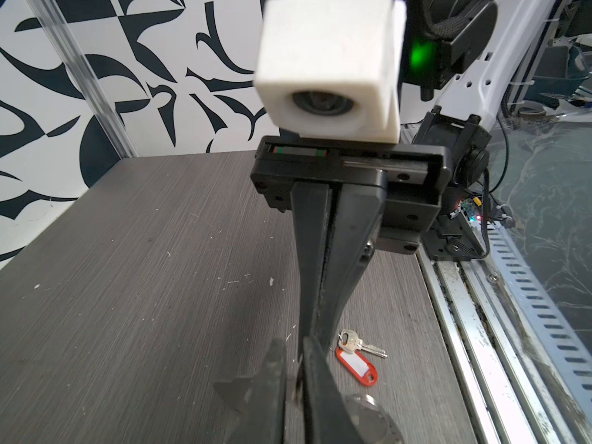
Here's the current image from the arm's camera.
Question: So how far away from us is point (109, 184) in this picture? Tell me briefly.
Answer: Point (109, 184) lies at roughly 23.8 inches from the camera.

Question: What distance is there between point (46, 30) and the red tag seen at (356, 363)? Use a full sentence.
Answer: distance from point (46, 30) to the red tag seen at (356, 363) is roughly 34.2 inches

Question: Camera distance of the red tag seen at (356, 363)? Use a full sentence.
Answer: From the look of it, the red tag seen at (356, 363) is 10.7 inches from the camera.

